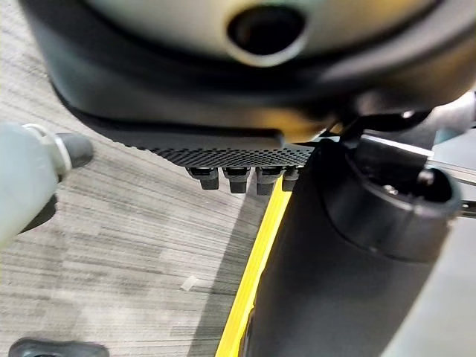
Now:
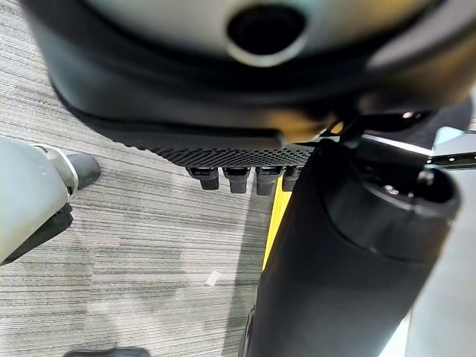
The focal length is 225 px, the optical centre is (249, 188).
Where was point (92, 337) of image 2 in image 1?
[51, 326]
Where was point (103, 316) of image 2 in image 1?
[66, 306]
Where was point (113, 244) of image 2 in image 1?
[91, 232]
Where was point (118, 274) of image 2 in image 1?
[91, 264]
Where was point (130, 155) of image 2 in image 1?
hidden
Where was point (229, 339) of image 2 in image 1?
[195, 348]
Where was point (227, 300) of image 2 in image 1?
[200, 307]
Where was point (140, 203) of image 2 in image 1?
[128, 194]
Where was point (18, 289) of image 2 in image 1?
out of view
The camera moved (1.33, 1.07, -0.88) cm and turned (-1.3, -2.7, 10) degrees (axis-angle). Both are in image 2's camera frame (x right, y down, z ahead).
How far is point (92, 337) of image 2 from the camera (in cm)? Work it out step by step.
In image 1: (51, 326)
Lens distortion: small
Corrected for the turn = (51, 326) rotated by (1.3, 2.7, -10) degrees = (96, 344)
Disparity in y = 344 - 337 = 7 px, too small to triangulate
Depth ≈ 48.3 cm
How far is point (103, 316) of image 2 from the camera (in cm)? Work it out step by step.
In image 1: (66, 306)
Lens distortion: small
Corrected for the turn = (66, 306) rotated by (1.3, 2.7, -10) degrees = (106, 323)
Disparity in y = 323 - 316 = 7 px, too small to triangulate
Depth ≈ 49.0 cm
